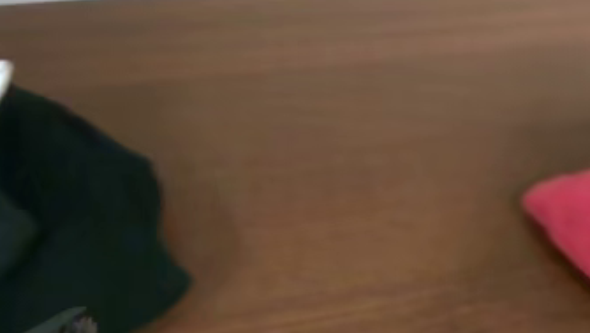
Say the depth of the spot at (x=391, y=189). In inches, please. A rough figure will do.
About 16 inches.
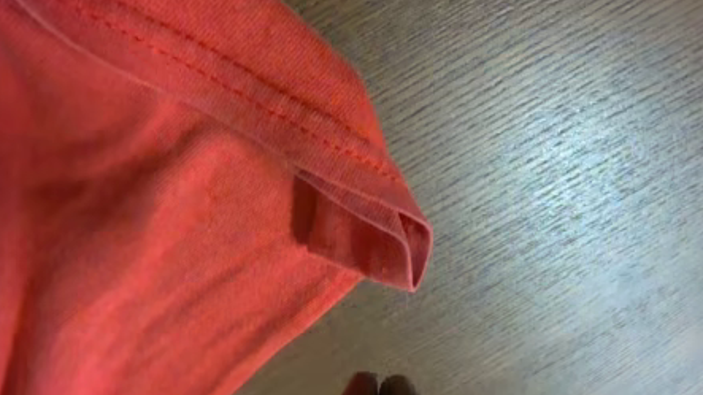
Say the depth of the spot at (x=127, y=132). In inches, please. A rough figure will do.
About 5 inches.
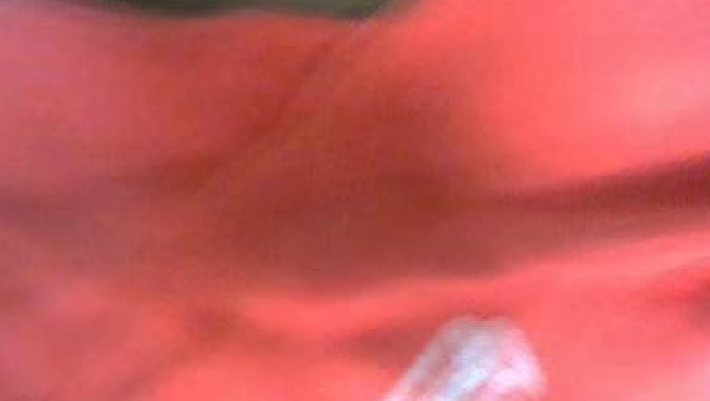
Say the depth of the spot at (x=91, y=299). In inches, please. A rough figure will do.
About 8 inches.
